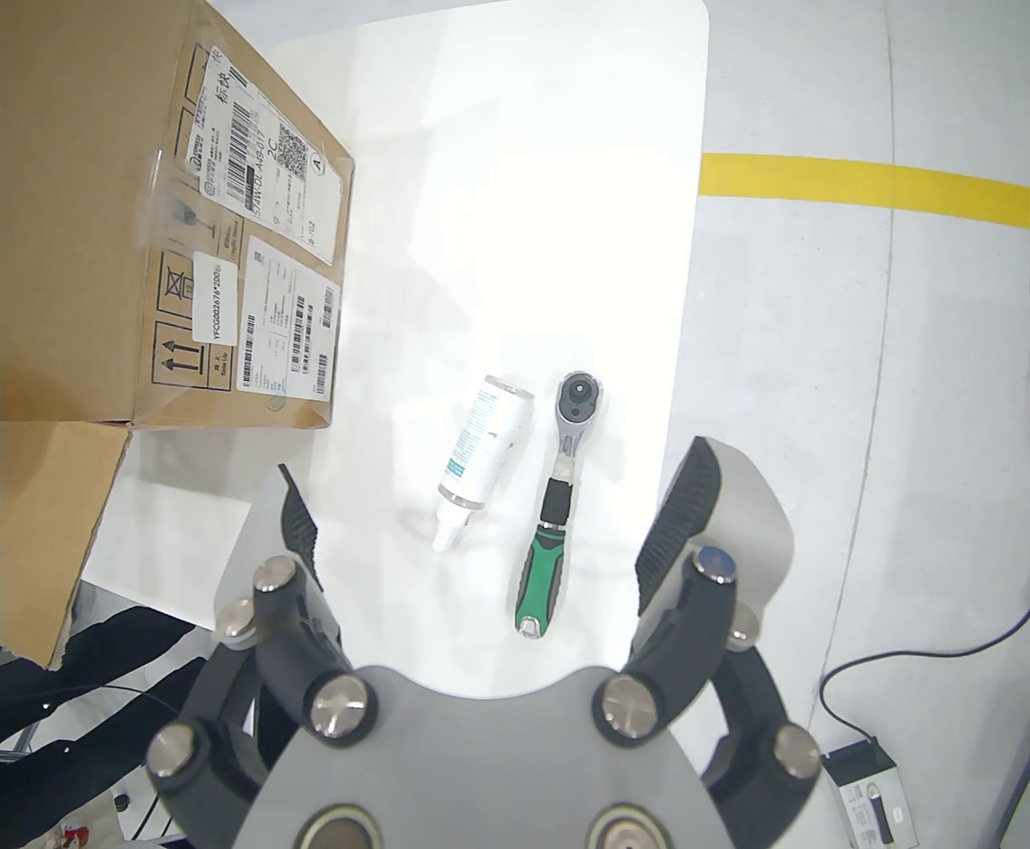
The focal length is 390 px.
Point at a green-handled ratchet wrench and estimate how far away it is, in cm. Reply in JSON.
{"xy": [577, 402], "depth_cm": 28.7}
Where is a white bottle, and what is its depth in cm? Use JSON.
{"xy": [502, 408], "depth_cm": 27.8}
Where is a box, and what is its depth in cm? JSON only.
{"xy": [162, 166], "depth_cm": 18.8}
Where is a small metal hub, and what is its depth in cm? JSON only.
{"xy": [628, 703], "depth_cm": 5.5}
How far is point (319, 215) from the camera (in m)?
0.303
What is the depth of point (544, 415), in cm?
30.2
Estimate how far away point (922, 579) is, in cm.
76.8
